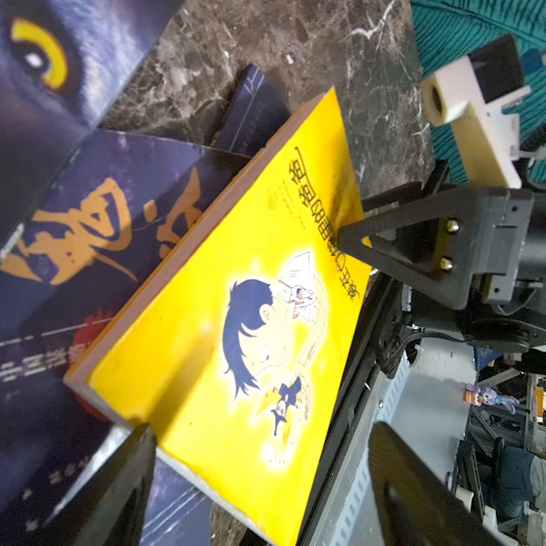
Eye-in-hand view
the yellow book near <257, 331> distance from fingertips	52 mm.
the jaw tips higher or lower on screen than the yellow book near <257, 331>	Lower.
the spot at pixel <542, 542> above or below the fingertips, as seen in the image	Below.
